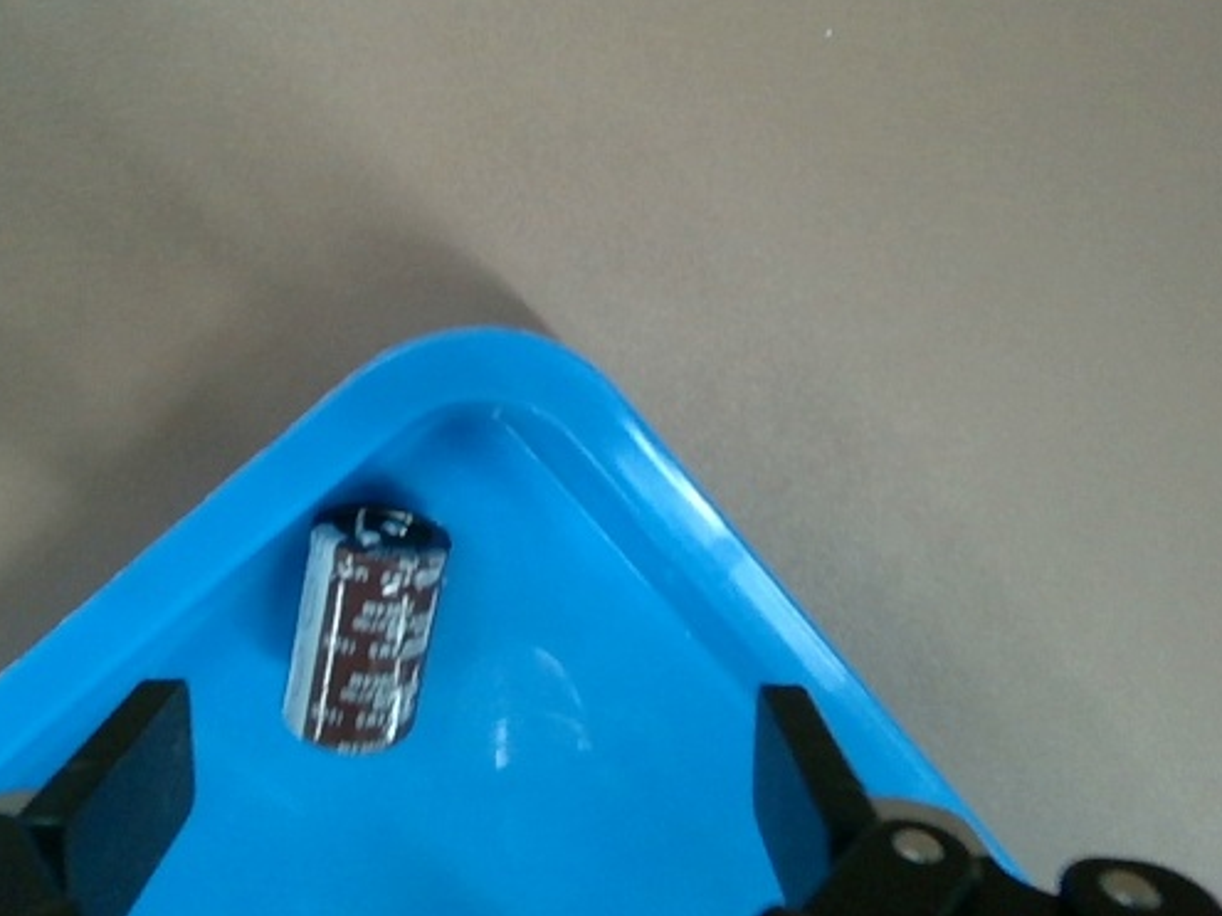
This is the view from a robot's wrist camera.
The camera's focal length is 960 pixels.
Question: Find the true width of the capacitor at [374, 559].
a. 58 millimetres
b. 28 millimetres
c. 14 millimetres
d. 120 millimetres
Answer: b. 28 millimetres

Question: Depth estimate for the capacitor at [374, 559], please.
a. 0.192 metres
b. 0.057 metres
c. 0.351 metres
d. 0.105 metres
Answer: a. 0.192 metres

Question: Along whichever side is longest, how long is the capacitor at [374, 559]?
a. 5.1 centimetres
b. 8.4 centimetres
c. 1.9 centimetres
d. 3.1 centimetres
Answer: a. 5.1 centimetres

